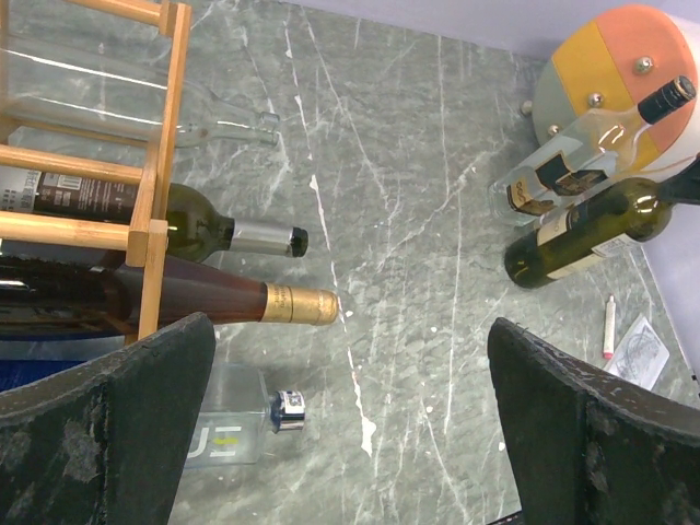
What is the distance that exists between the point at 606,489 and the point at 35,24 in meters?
0.632

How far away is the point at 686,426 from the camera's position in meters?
0.067

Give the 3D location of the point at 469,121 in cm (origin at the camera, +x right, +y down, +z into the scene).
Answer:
(18.8, -21.9, 73.0)

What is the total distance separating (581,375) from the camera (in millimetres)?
96

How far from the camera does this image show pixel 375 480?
1.568ft

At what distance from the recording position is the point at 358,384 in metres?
0.507

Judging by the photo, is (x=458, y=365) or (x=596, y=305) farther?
(x=596, y=305)

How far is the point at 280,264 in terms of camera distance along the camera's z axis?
51.9cm

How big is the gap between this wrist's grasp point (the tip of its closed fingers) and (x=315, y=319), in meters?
0.226

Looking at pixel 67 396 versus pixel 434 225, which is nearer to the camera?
pixel 67 396

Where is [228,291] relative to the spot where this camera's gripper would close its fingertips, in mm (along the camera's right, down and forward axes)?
(-84, 2, 180)

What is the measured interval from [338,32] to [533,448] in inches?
27.00

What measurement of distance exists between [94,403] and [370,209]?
20.66 inches

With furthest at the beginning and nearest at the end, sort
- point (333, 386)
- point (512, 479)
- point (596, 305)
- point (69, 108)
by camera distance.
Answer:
point (596, 305), point (512, 479), point (333, 386), point (69, 108)

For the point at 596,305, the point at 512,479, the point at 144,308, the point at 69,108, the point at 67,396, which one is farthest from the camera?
the point at 596,305

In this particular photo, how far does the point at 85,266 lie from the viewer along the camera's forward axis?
11.21 inches

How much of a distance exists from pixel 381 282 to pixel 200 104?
288 mm

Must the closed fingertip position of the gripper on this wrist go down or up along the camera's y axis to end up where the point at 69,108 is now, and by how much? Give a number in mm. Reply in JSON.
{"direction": "up", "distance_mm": 141}

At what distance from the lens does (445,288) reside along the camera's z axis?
59.9cm

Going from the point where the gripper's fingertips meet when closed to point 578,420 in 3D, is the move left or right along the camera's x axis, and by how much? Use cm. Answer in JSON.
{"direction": "right", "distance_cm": 4.4}

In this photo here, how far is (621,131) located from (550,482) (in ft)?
1.758

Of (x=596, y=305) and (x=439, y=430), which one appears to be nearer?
(x=439, y=430)

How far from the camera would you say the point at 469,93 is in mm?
754

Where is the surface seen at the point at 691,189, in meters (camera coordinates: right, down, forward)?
(0.330, -0.070, 0.439)

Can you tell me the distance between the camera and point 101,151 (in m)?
0.479

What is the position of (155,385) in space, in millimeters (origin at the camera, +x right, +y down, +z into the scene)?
(-43, 27, 106)

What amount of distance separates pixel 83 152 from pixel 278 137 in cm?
20.8
